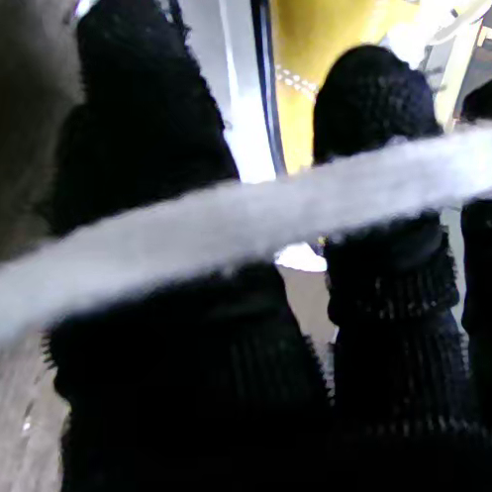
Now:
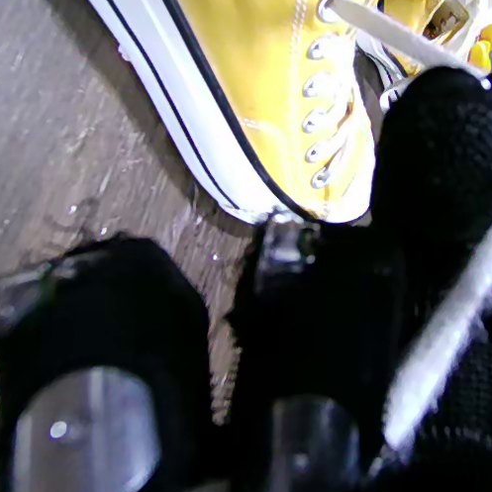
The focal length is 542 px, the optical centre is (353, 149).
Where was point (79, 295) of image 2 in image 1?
on the gripper
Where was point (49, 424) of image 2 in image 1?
moved
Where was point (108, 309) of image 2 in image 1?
on the gripper
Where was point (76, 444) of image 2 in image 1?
out of view
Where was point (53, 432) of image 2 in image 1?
out of view
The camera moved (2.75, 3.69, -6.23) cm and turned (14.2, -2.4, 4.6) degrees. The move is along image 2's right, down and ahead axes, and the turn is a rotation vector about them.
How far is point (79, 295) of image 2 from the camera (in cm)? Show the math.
Match in image 1: it moves with the camera, so can't triangulate
Depth by eye ~ 6.0 cm
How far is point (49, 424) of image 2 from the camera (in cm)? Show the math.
Match in image 1: it moved, so can't triangulate
Depth by eye ~ 5.3 cm
